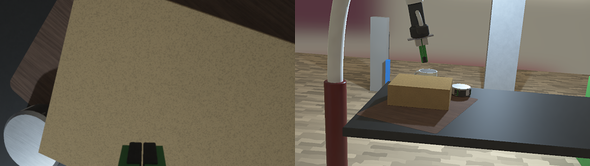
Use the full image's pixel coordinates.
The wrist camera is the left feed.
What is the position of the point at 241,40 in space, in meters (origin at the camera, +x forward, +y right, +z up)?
(0.173, 0.071, 0.032)

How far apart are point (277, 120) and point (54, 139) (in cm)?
20.1

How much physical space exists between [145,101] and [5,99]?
0.234m

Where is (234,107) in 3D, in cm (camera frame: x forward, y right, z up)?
(18.5, 6.9, -2.0)

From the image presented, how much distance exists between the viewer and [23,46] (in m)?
0.301

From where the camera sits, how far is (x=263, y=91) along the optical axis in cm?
17.8

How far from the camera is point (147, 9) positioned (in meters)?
0.183

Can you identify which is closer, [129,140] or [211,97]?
[211,97]

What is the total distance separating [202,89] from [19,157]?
0.251m

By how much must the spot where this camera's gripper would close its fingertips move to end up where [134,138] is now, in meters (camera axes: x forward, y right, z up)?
(0.080, -0.009, -0.008)

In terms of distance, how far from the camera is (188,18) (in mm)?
178

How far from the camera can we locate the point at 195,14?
0.579 ft

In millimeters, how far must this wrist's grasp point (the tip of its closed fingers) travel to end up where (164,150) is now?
81

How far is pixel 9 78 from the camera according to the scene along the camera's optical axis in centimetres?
31.6

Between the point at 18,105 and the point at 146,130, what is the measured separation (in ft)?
0.702

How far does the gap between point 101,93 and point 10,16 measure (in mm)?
186

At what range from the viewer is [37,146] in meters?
0.286

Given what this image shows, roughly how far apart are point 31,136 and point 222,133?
0.740ft

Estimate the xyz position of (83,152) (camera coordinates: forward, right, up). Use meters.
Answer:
(0.225, -0.062, -0.067)

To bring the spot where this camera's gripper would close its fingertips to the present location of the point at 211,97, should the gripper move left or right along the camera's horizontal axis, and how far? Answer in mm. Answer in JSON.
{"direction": "right", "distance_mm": 55}

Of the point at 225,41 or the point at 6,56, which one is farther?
the point at 6,56

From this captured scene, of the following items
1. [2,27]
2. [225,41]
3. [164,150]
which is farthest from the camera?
[2,27]

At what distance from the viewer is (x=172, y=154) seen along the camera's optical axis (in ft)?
0.673

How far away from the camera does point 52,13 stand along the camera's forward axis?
282 millimetres

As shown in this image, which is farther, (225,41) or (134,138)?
(134,138)

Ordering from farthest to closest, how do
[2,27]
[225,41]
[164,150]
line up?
[2,27]
[164,150]
[225,41]
